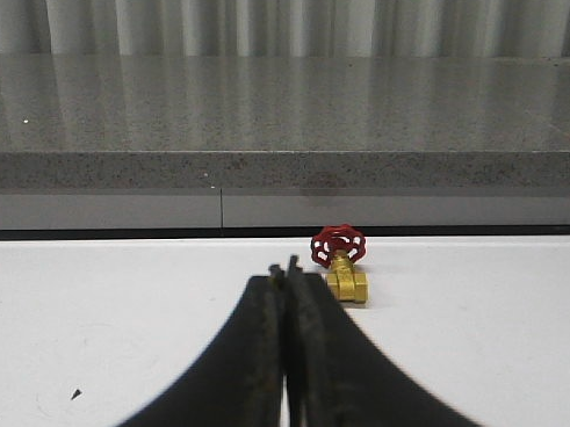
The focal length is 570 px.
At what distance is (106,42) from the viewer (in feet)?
3.693

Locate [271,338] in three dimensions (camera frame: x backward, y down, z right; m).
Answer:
(-0.096, 0.021, -0.002)

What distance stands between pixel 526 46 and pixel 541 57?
3.6cm

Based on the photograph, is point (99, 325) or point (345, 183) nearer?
point (99, 325)

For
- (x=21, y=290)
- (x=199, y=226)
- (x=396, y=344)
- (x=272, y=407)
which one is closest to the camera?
(x=272, y=407)

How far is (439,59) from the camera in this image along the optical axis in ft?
3.663

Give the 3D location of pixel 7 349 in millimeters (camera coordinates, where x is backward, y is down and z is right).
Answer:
(-437, 102, -209)

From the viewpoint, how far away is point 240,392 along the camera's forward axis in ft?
0.253

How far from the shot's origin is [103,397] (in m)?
0.391

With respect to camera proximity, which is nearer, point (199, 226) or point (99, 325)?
point (99, 325)

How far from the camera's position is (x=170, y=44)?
1.119m

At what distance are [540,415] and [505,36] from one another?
36.65 inches

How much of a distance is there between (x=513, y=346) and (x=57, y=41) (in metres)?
0.997

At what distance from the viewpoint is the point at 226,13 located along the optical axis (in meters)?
1.098

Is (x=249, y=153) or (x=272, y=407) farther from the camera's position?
(x=249, y=153)

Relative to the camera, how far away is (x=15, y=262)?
1.834ft

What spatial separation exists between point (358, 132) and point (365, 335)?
1.809 ft

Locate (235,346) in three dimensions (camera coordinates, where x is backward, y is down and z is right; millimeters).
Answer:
(-93, 21, -8)

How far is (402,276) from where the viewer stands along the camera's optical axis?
537 mm

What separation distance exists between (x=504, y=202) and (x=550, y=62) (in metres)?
0.658

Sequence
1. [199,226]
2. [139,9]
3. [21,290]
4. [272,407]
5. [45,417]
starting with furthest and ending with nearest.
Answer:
[139,9] → [199,226] → [21,290] → [45,417] → [272,407]

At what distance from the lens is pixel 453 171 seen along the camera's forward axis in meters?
0.582

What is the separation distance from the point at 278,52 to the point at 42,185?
67.8 centimetres
